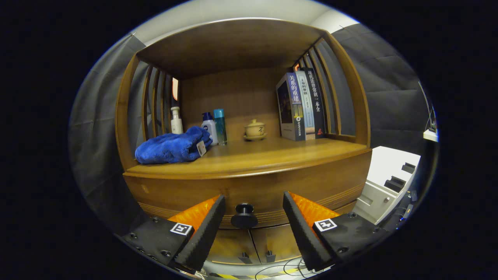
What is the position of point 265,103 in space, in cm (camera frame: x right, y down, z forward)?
(5.6, -20.6, 53.0)

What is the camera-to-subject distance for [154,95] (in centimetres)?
29.4

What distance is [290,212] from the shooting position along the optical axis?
0.11 metres

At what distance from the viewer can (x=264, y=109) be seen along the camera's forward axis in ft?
1.75

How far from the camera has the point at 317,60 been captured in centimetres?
27.9

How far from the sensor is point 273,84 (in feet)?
1.70

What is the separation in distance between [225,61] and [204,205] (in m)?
0.55

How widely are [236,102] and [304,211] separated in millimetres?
526

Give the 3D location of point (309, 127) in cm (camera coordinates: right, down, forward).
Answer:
(17.3, -6.1, 35.9)

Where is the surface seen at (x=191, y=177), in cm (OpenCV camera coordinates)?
(-10.0, 6.1, 18.8)

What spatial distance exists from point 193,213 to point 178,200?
0.472 feet

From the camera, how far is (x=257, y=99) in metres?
0.53

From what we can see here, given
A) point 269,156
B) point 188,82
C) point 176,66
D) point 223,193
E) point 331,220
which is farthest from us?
point 188,82

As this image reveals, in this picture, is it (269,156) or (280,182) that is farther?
(269,156)

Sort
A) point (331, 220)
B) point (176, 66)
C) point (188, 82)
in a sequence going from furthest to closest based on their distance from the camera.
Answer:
point (188, 82) > point (176, 66) > point (331, 220)

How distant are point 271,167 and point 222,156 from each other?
4.98 inches

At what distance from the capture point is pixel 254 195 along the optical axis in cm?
19.6

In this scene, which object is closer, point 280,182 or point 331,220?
point 331,220

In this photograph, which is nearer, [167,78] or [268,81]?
[167,78]

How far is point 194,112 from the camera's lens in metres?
0.52

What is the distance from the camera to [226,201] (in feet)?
0.64

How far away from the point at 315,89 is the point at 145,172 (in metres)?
0.52

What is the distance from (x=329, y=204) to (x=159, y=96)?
609mm
